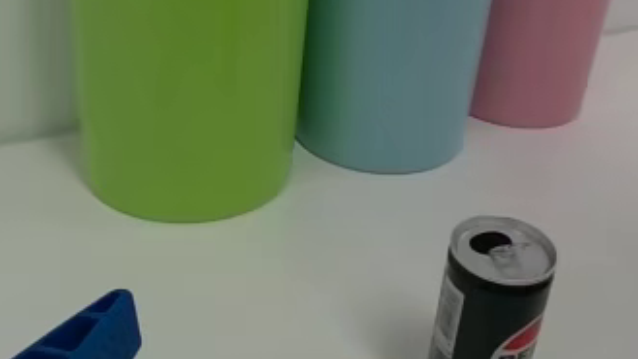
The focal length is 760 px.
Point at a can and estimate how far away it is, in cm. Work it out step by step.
Location: (487, 325)
Endpoints: (434, 318), (537, 338)
Size in the image = √((537 − 434)² + (338 − 318)²) = 105 px
Actual size ≈ 5.1 cm
Depth = focal length × actual size / size in the image = 760 × 5.1 / 105 = 36.9 cm
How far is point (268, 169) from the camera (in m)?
0.538
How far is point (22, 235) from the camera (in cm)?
48.4
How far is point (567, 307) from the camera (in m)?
0.489
